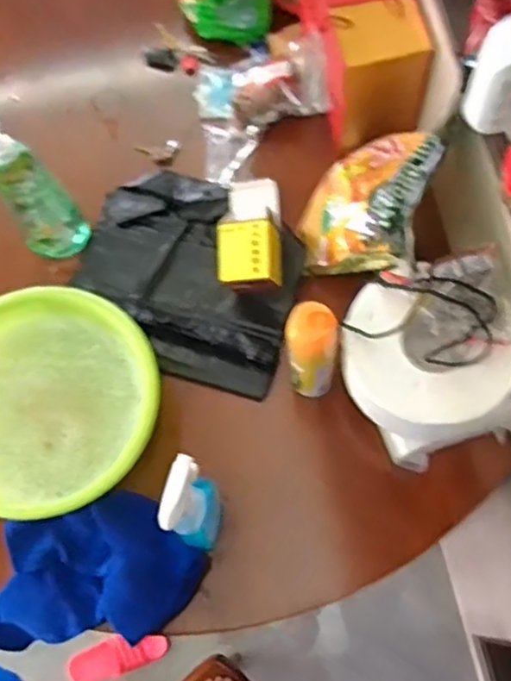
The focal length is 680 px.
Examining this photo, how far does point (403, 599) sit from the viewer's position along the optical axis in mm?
1679

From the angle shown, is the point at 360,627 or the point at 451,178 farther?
the point at 360,627

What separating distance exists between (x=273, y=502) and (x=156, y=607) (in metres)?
0.283

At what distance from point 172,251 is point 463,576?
2.987 ft

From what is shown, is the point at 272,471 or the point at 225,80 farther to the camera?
the point at 225,80

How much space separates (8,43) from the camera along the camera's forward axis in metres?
1.395

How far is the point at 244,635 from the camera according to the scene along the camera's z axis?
1515 millimetres

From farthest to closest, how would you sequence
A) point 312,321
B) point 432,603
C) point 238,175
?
point 432,603, point 238,175, point 312,321

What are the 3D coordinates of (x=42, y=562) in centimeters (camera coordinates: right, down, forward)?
(-30.0, 31.4, 94.8)

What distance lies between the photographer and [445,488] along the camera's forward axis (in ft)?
3.171

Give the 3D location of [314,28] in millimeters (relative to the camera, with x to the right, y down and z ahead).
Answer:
(96, -495, 1143)

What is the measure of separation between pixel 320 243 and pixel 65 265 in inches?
17.49

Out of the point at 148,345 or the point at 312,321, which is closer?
the point at 312,321

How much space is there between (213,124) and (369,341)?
53.6cm

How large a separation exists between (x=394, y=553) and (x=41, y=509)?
51.2 cm

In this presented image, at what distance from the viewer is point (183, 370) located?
40.31 inches

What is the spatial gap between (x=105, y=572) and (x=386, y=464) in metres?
0.438

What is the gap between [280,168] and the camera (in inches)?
46.12

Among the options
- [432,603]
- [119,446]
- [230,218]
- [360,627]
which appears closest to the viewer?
[119,446]

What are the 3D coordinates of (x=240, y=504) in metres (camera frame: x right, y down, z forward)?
(-0.026, 0.279, 1.137)

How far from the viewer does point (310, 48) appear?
1.146 metres

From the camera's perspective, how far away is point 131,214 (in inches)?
45.37

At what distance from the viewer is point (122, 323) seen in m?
1.013
